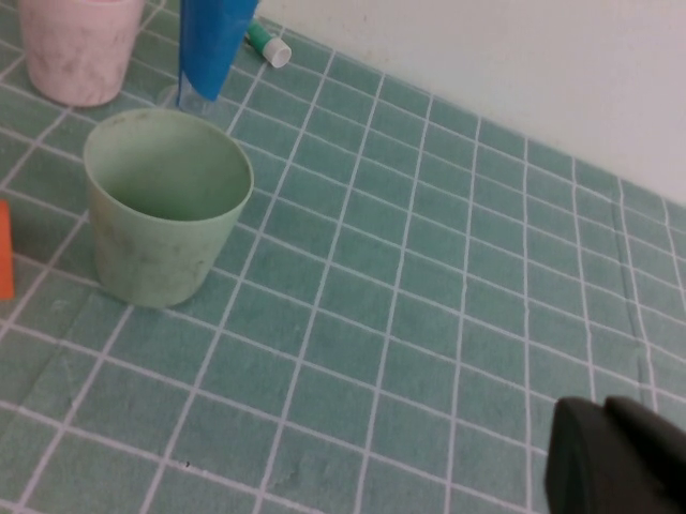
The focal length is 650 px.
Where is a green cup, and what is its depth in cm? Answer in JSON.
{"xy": [169, 179], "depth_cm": 36.0}
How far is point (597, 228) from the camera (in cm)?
56.9
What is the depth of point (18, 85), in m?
0.428
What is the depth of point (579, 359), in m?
0.458
